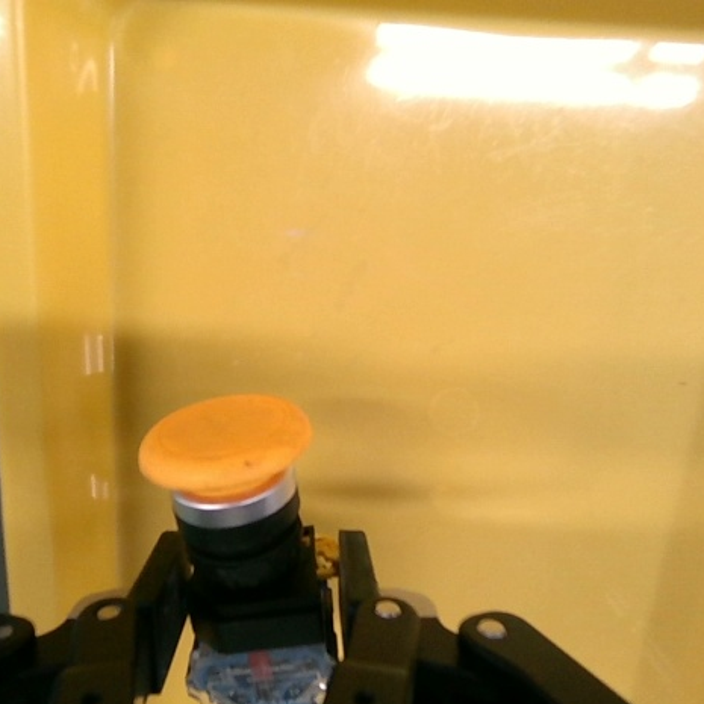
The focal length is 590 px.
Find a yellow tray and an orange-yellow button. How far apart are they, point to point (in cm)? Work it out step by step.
Yellow tray: at (461, 227), depth: about 17.7 cm
Orange-yellow button: at (221, 450), depth: about 13.1 cm
Difference in the image plane: about 9.0 cm
Depth difference = 17.7 - 13.1 = 4.6 cm
Distance = sqrt(difference in the image plane^2 + depth difference^2) = sqrt(9.0^2 + 4.6^2) = 10.1 cm
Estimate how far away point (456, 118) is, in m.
0.169
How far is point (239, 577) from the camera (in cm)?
13.5
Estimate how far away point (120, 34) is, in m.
0.159
